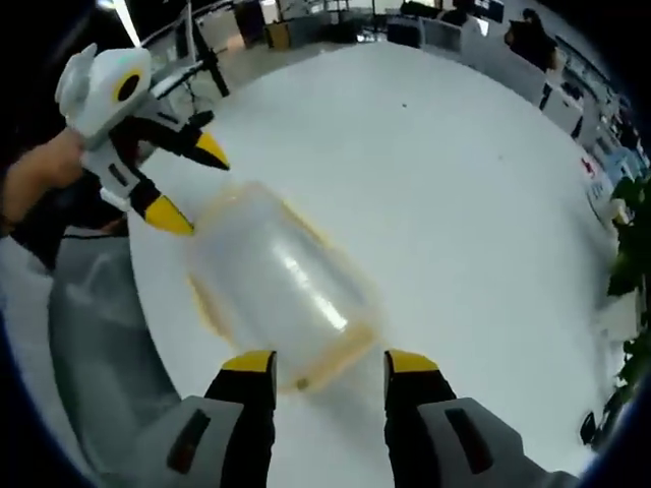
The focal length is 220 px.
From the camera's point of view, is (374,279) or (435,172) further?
(435,172)

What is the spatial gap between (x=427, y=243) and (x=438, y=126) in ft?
0.806

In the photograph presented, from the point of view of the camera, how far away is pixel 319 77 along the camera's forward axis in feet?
1.445

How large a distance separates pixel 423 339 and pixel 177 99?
1.224 meters

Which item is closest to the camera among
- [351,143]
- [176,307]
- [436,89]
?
[176,307]

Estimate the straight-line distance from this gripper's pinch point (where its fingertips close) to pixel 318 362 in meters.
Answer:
0.086

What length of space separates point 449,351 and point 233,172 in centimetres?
38.6

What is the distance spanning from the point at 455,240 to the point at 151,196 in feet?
1.010

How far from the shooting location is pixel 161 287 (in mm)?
248

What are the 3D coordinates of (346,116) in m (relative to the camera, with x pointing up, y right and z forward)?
(0.243, 0.031, 0.336)

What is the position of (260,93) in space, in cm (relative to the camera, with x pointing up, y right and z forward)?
(42.5, -18.4, 44.7)

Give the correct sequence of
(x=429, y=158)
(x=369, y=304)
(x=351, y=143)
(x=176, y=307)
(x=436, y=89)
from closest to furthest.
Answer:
(x=369, y=304) → (x=176, y=307) → (x=429, y=158) → (x=351, y=143) → (x=436, y=89)

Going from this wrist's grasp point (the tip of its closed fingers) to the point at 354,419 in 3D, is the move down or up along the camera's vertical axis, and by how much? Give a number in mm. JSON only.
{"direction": "down", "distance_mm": 110}

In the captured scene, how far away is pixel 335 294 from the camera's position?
21.6 centimetres

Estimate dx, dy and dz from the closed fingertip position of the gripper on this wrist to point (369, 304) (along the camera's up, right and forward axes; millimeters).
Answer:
(1, 29, 79)

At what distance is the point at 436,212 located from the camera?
0.776 ft

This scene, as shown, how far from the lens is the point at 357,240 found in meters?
0.236

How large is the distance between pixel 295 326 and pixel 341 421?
0.111m

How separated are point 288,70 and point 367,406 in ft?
2.712

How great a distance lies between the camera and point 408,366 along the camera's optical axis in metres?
0.084

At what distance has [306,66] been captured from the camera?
1.654 feet

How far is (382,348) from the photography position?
188 millimetres

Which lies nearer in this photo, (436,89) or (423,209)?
(423,209)

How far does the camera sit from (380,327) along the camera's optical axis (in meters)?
0.196

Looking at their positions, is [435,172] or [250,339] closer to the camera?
[250,339]

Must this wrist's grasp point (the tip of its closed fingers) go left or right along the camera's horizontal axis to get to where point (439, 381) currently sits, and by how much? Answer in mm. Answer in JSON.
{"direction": "right", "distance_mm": 33}

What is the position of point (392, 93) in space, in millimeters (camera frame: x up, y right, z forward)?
(345, 138, 366)
